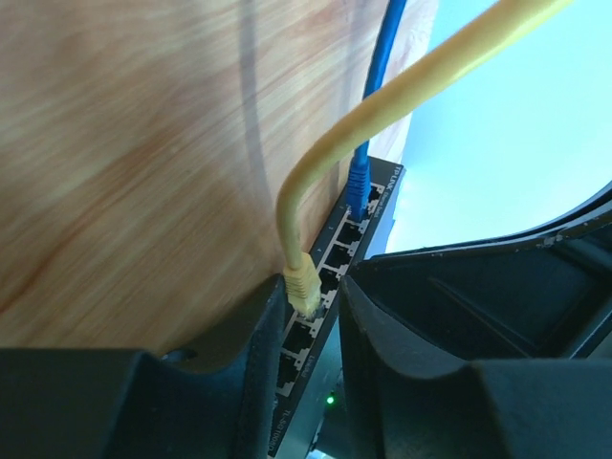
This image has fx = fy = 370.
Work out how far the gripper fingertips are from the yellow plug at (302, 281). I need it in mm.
14 millimeters
